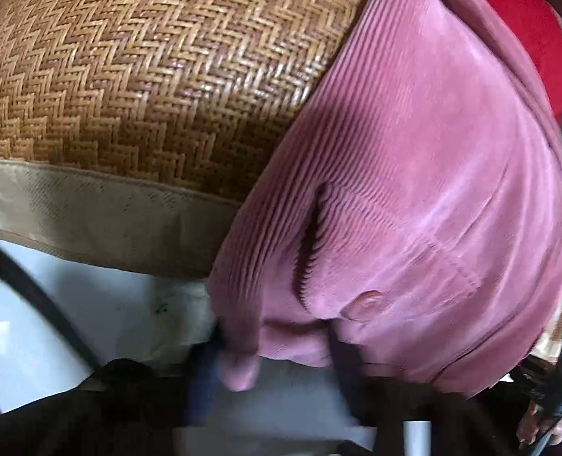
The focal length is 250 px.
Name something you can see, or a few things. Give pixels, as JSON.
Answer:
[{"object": "pink corduroy shirt", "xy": [416, 173]}]

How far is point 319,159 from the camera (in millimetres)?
77

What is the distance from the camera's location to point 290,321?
3.97 inches

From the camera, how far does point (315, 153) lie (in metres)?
0.076

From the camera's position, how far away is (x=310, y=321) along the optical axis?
10.2 centimetres

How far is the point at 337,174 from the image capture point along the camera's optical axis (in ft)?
0.259

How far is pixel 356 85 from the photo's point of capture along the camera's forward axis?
2.85 inches

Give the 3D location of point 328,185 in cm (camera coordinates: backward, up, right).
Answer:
(-7.9, 1.4, 1.5)

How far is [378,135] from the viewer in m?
0.078

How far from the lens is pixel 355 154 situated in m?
0.078

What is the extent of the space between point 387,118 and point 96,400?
123mm

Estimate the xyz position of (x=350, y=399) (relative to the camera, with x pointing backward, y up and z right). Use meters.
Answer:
(-0.064, -0.053, 0.023)
